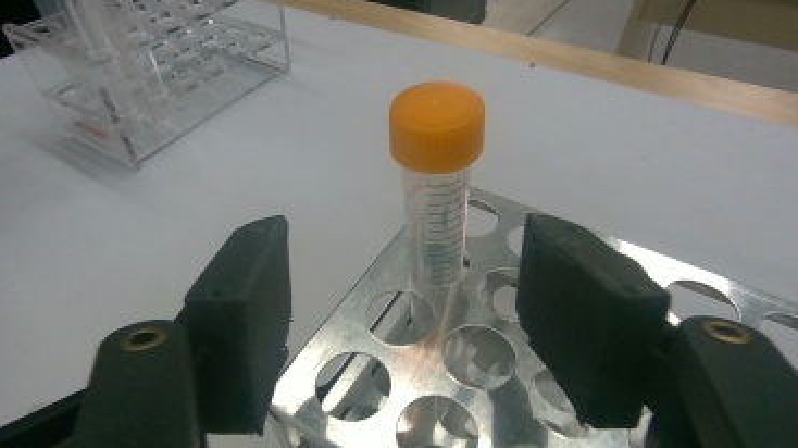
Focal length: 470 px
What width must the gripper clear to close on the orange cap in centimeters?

2 centimetres or so.

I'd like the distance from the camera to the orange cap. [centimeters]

Looks like 10 centimetres.

